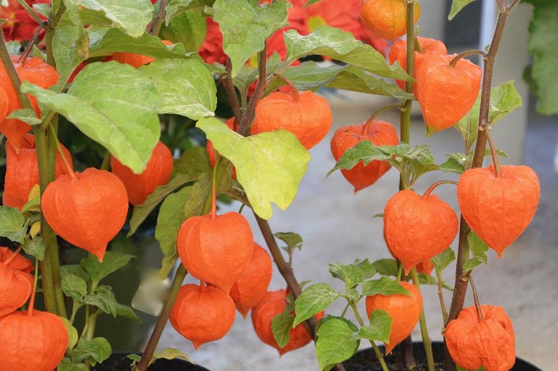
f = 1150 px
The straight-line distance between the orange lantern husk @ 86,208 and the green leaf @ 337,79 is 19.4 cm.
Of the thin green stem @ 441,296 and the orange lantern husk @ 86,208, the more remote from the camera is the thin green stem.
The camera sees the green leaf @ 337,79 at a depth of 72.6 cm.
